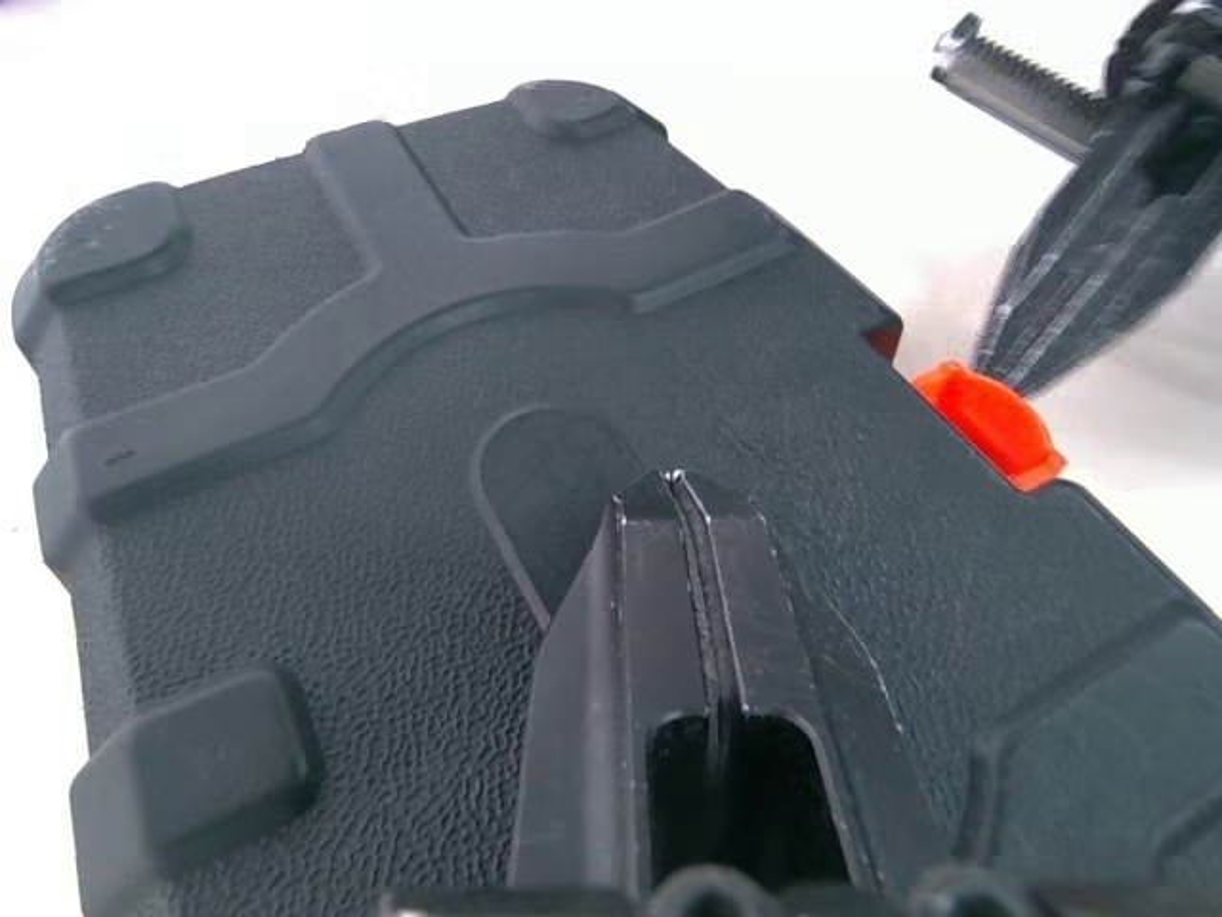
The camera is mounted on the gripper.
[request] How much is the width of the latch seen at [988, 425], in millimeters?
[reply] 12 millimetres wide.
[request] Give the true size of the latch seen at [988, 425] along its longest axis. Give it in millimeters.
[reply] Maybe 27 millimetres.
